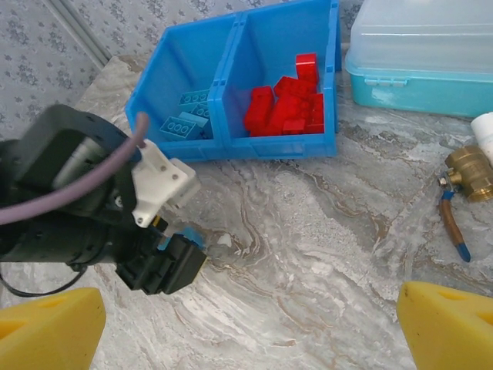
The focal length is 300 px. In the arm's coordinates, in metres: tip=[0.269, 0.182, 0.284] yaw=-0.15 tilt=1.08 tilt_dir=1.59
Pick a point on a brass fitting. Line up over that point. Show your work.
Brass fitting: pixel (470, 171)
Going straight down, the gripper lands at: (333, 364)
Gap right in the image ≈ 0.181 m
Gap up in the image ≈ 0.173 m
Image right, in the arm's axes = (cos(yaw), sin(yaw)) = (cos(-0.15), sin(-0.15)) = (0.989, -0.149)
Image up, in the arm's axes = (-sin(yaw), cos(yaw)) = (0.149, 0.989)
Move = gap right × image right + gap up × image up = 0.181 × (0.989, -0.149) + 0.173 × (0.149, 0.989) = (0.205, 0.144) m
Target = tip + move = (0.269, 0.182) + (0.205, 0.144) = (0.474, 0.326) m
Length of the move = √(0.205² + 0.144²) = 0.251 m
Already lined up (within 0.02 m)? 0.251 ≥ 0.02, so no
